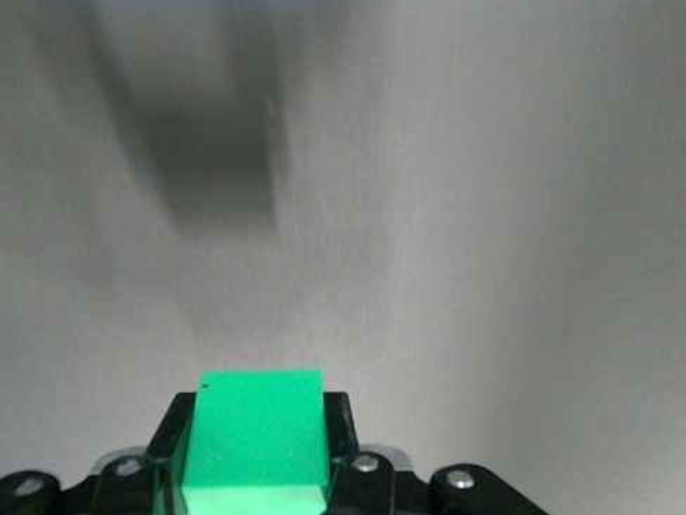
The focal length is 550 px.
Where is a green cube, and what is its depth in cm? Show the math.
Location: (256, 480)
Edge pixels: (185, 463), (327, 461)
Apparent size = √((327 − 185)² + (463 − 461)²) = 142 px
Actual size ≈ 3.4 cm
Distance from the camera = focal length × actual size ÷ apparent size = 550 × 3.4 ÷ 142 = 13.2 cm
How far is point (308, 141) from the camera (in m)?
0.181
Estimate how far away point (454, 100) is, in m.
0.172
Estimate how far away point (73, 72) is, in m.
0.166
